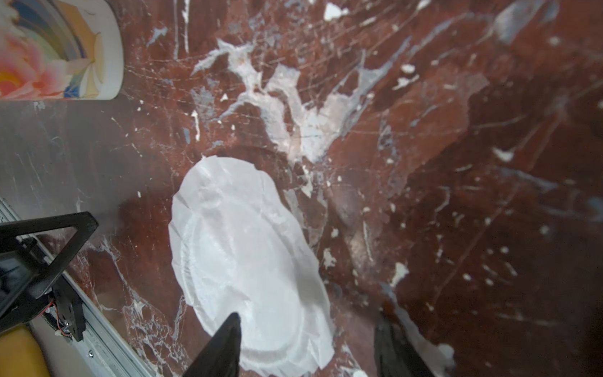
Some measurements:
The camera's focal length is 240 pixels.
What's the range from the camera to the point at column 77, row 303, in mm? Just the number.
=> 323
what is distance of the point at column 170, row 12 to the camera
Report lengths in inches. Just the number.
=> 4.9
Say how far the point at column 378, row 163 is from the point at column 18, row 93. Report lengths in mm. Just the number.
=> 187
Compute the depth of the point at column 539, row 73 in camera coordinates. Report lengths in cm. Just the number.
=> 5.9
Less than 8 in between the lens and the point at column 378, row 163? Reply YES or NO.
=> YES
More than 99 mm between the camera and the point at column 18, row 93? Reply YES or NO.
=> YES
